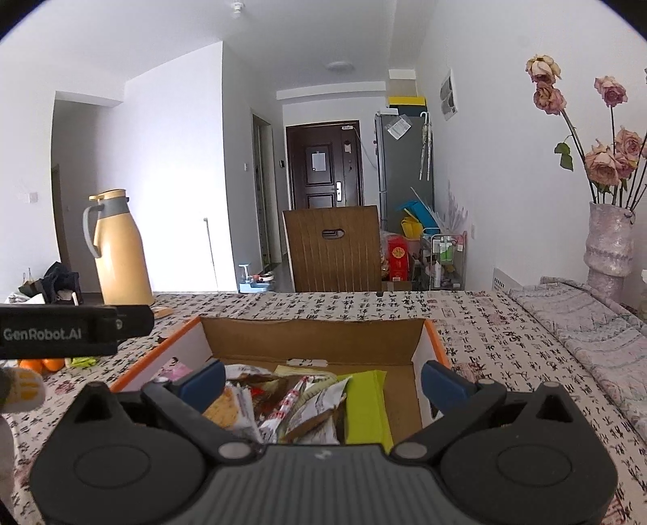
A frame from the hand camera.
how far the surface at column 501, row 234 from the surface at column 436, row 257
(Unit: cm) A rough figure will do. The surface at column 501, row 234 and the surface at column 436, row 257 are 64 centimetres apart.
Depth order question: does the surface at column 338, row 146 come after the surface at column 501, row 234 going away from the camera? yes
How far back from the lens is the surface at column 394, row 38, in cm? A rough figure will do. The depth of the surface at column 394, row 38 is 213 centimetres.
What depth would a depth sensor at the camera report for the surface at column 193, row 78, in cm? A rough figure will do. From the viewpoint of this photo, the surface at column 193, row 78 is 224 centimetres away.
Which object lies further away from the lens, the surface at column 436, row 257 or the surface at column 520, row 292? Comparing how far the surface at column 436, row 257 and the surface at column 520, row 292 are from the camera, the farther is the surface at column 436, row 257.
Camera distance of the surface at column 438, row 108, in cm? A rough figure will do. The range from the camera to the surface at column 438, row 108 is 217 centimetres.
